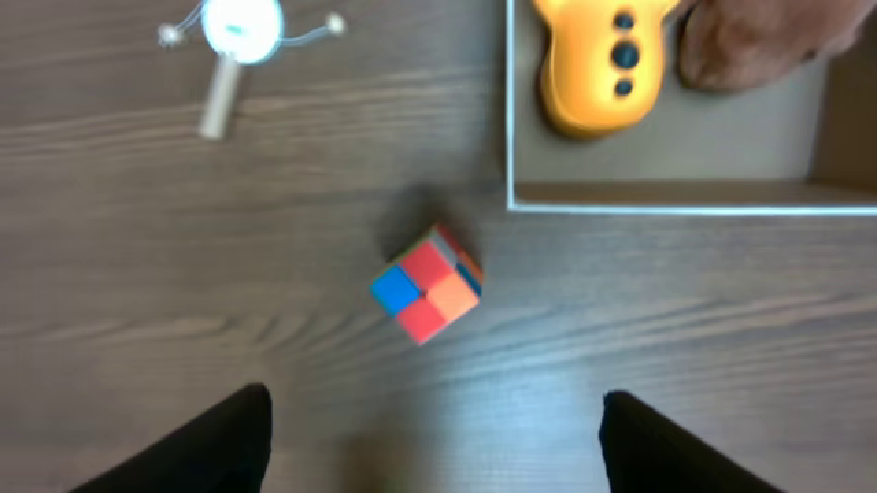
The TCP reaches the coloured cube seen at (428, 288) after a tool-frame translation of 0.7cm left, 6.8cm down and 16.0cm forward.
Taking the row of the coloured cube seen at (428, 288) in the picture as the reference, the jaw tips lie below it.
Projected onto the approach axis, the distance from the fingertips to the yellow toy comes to 15.5cm.
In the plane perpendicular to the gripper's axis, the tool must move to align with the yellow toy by 7.8cm right and 5.9cm up.
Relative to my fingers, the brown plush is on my right.
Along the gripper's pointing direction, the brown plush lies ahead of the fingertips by 15.8cm.
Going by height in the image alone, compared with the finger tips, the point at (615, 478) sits lower.
